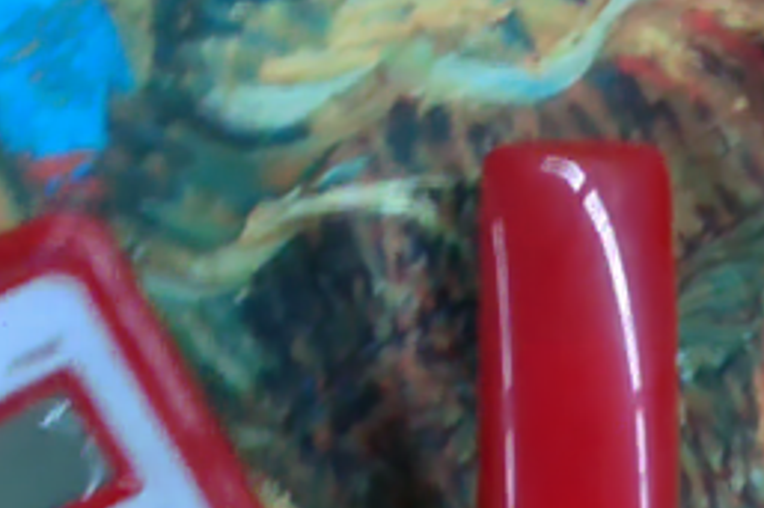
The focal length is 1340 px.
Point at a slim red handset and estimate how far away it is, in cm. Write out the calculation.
Pixel: (578, 215)
Opposite edges: (483, 426), (676, 426)
Apparent size = 676 - 483 = 193 px
Physical size ~ 4.6 cm
Depth = focal length * physical size / apparent size = 1340 * 4.6 / 193 = 31.9 cm
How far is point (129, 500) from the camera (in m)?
0.29
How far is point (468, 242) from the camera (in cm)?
34.4
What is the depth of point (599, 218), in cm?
31.4
